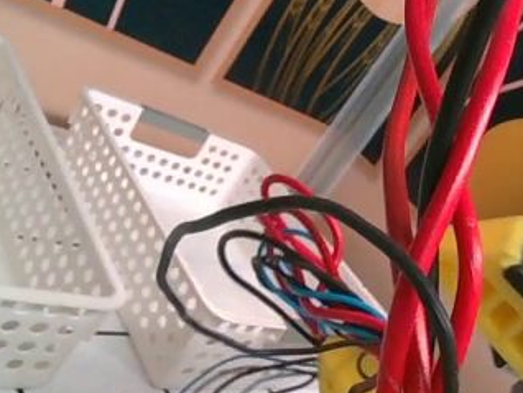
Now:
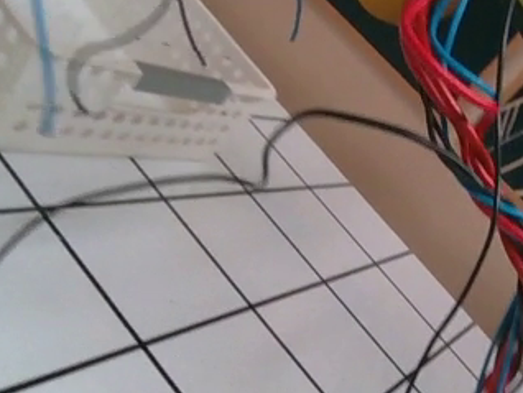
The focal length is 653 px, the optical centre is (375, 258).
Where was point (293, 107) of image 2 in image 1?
hidden
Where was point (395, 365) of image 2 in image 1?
out of view
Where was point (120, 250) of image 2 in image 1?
out of view
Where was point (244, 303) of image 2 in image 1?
out of view
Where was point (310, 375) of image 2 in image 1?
out of view
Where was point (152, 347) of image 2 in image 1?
out of view
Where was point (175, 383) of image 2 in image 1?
out of view
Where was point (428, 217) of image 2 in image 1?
out of view
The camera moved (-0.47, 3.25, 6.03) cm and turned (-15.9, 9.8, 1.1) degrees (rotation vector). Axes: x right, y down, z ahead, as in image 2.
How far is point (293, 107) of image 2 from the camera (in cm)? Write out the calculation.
Match in image 1: hidden, so can't triangulate
Estimated depth ≈ 79.7 cm
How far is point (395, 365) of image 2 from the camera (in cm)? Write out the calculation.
Match in image 1: out of view, so can't triangulate
Estimated depth ≈ 50.5 cm
